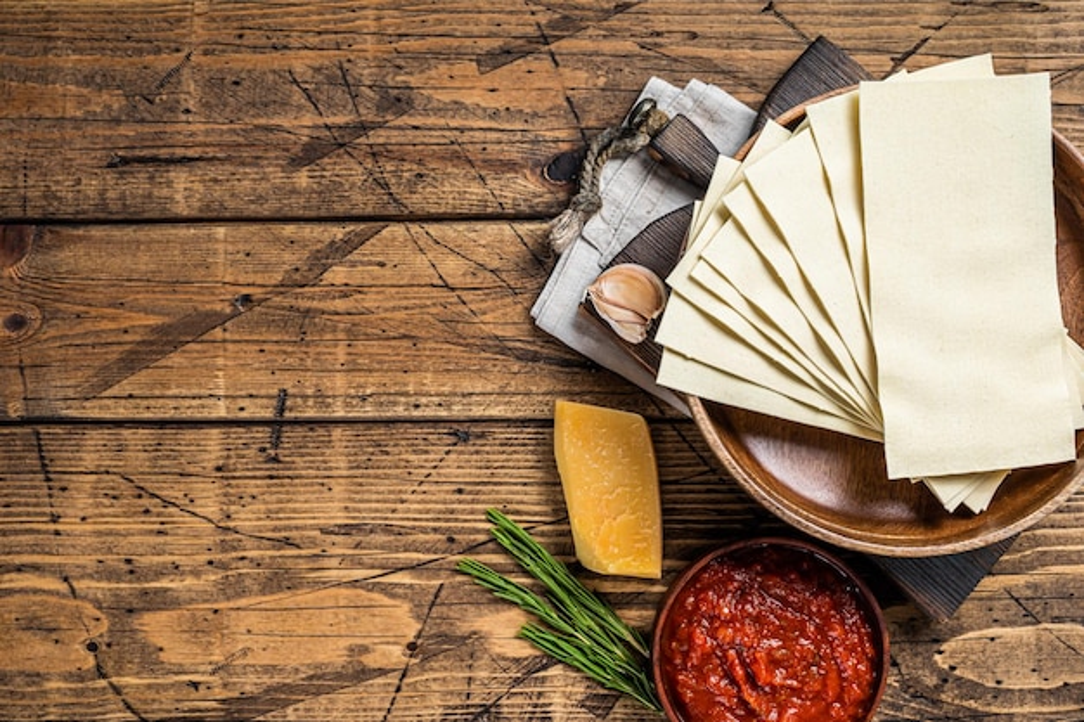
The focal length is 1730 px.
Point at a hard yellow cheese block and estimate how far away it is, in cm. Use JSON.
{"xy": [610, 489], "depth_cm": 79.2}
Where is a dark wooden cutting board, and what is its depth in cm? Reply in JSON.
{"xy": [665, 251], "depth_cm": 76.2}
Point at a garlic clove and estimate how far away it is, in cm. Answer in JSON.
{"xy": [627, 300], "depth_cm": 75.3}
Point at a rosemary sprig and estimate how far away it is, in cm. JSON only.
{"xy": [568, 615], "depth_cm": 80.5}
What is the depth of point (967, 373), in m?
0.697
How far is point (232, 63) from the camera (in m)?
0.816
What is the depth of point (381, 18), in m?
0.813
